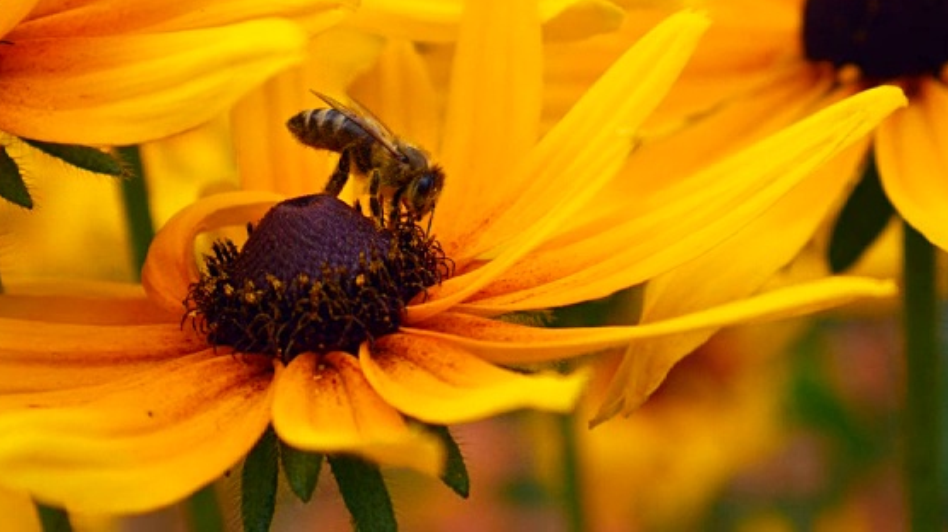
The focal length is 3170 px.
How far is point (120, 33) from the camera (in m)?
0.261
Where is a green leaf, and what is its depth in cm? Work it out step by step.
Location: (860, 220)
Opposite edges: (836, 271), (877, 169)
Size in pixels = sqrt((877 - 836)**2 + (271 - 169)**2) = 110 px
Physical size ~ 1.1 cm
Distance from the camera = focal length * physical size / size in pixels = 3170 * 1.1 / 110 = 31.7 cm
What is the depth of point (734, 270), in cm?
27.8
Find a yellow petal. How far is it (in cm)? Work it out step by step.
Location: (609, 338)
Opposite edges: (404, 331), (895, 290)
Size in pixels = sqrt((895 - 404)**2 + (331 - 290)**2) = 493 px
Physical size ~ 3.8 cm
Distance from the camera = focal length * physical size / size in pixels = 3170 * 3.8 / 493 = 24.4 cm
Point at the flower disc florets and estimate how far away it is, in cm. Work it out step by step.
Location: (312, 280)
Opposite edges: (190, 307), (442, 253)
Size in pixels = sqrt((442 - 190)**2 + (307 - 253)**2) = 258 px
Physical size ~ 2.2 cm
Distance from the camera = focal length * physical size / size in pixels = 3170 * 2.2 / 258 = 27.0 cm
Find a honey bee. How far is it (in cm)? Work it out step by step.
Location: (370, 156)
Opposite edges: (302, 111), (437, 198)
Size in pixels = sqrt((437 - 302)**2 + (198 - 111)**2) = 161 px
Physical size ~ 1.4 cm
Distance from the camera = focal length * physical size / size in pixels = 3170 * 1.4 / 161 = 27.6 cm
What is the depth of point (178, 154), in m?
0.376
